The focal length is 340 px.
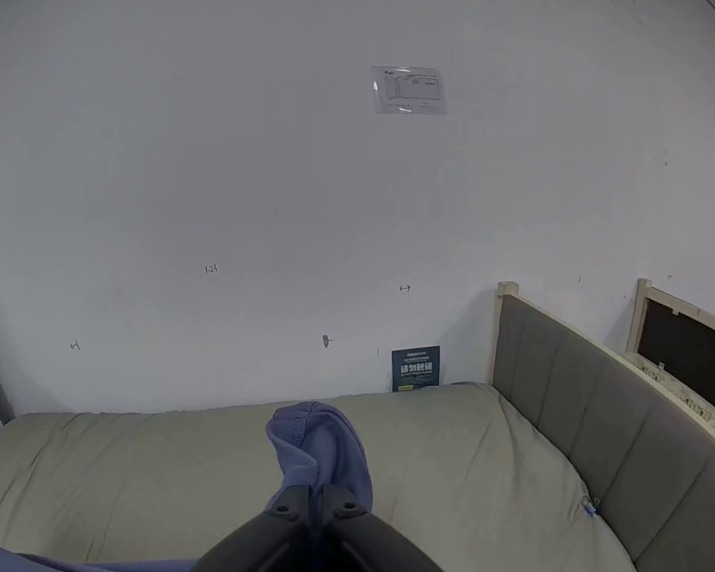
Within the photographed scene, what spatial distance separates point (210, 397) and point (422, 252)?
2.938 ft

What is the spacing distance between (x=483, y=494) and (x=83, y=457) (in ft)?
3.74

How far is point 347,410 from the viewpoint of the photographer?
99.6 cm

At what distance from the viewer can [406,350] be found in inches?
44.87

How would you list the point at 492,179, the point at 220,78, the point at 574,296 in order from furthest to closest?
the point at 574,296, the point at 492,179, the point at 220,78

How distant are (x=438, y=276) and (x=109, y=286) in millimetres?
1129

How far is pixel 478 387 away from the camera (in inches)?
41.64

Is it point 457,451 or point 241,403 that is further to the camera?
point 241,403

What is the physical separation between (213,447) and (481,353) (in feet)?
3.16

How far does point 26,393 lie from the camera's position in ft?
3.14

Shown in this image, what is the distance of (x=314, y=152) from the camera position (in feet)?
3.20

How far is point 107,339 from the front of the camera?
0.98 m

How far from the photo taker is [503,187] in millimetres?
1063

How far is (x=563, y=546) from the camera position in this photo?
0.43 metres

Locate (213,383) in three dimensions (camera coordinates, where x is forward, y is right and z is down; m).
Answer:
(1.070, -0.507, 0.333)

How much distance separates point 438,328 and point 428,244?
0.949 feet

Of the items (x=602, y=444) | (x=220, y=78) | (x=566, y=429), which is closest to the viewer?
(x=602, y=444)

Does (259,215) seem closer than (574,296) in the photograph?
Yes

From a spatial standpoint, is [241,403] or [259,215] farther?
[241,403]

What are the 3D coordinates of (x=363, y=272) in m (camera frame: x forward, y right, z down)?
(1.068, 0.020, -0.043)

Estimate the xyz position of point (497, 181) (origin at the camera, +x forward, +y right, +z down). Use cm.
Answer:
(105.7, 47.2, -36.4)

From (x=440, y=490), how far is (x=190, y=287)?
3.066 feet

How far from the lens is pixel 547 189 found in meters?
1.08
